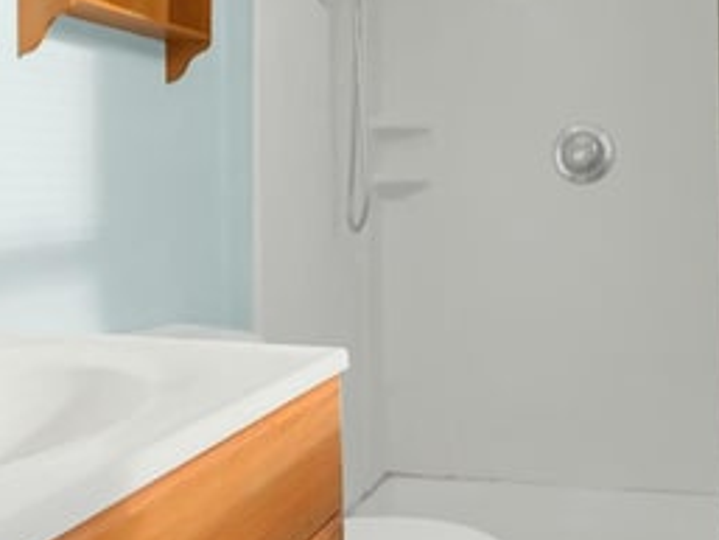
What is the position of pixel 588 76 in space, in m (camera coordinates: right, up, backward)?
(0.67, 0.56, -2.69)

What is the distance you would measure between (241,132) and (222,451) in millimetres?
1193

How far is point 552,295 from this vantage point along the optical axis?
9.18ft

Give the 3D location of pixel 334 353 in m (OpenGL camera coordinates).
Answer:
(-0.02, -0.09, -1.02)

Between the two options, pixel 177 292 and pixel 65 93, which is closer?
pixel 65 93

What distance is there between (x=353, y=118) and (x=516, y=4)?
0.66 m

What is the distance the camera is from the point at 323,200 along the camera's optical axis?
2378 mm

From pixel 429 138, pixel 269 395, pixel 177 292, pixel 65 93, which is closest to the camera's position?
pixel 269 395

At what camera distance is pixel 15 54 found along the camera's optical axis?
4.45 ft

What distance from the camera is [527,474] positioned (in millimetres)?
2851

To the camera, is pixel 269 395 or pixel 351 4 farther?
pixel 351 4

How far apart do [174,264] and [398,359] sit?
1303 mm

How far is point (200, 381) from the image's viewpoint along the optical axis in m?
0.89

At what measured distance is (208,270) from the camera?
1881 millimetres

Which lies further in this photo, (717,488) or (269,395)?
(717,488)

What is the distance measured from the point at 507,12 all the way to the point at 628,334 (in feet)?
3.32

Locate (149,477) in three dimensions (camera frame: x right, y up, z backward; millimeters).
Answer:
(-147, -145, -699)

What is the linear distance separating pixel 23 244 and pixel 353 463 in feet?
4.75

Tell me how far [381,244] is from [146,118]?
1323mm

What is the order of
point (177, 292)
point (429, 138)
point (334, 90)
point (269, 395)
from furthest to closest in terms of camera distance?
1. point (429, 138)
2. point (334, 90)
3. point (177, 292)
4. point (269, 395)

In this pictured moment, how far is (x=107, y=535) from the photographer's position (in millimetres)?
666

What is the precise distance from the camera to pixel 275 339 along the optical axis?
80.4 inches

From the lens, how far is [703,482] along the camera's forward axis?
2.68 meters
